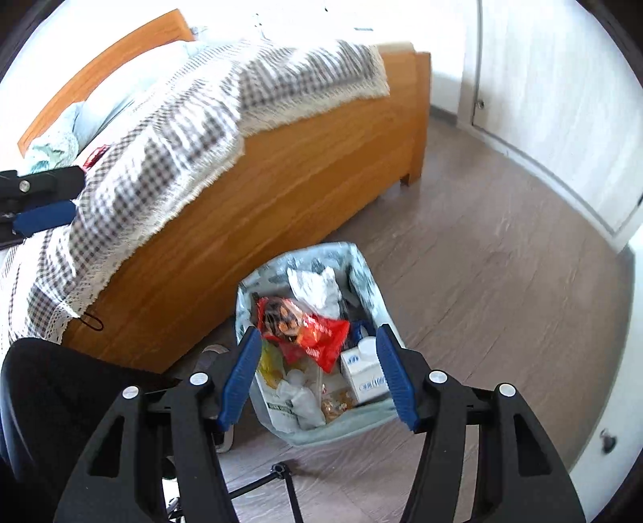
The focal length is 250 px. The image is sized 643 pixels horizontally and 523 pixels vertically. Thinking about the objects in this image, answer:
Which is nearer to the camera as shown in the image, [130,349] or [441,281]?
[130,349]

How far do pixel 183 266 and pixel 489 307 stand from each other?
25.62 inches

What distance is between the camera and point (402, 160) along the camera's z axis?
0.60 m

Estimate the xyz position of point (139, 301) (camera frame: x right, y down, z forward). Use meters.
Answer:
(-0.308, 0.058, 0.339)

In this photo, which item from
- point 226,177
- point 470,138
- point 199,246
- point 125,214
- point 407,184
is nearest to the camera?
point 125,214

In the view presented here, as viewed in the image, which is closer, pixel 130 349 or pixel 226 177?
pixel 226 177

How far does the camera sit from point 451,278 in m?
0.55

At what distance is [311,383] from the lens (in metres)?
0.37

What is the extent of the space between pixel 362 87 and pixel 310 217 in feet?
0.93

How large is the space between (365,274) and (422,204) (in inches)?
18.05

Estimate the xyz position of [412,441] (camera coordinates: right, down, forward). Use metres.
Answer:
(0.188, 0.355, 0.386)

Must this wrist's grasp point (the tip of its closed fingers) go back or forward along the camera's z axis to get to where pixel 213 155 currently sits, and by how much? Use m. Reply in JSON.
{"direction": "forward", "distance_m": 0.134}

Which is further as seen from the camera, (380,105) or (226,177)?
(380,105)

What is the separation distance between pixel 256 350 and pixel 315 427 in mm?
284

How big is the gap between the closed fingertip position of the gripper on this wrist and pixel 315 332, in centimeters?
23.4

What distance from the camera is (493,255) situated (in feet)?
1.79

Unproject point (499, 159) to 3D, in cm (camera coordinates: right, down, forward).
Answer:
(70.9, -42.3, 71.6)

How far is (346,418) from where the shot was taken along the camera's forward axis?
0.29 meters

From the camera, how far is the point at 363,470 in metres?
0.37

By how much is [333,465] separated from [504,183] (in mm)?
977

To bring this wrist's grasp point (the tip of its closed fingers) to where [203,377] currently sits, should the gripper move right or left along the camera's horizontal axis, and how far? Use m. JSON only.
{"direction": "left", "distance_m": 0.043}

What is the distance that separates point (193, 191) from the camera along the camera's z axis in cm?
27.6

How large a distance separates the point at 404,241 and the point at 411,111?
0.34 m

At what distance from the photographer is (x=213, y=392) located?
72mm

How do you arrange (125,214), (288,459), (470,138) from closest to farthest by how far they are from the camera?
(125,214) → (288,459) → (470,138)

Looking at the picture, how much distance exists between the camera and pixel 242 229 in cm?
40.8

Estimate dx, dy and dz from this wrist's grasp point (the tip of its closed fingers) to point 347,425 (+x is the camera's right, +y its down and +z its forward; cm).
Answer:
(3.5, 17.6, 15.2)
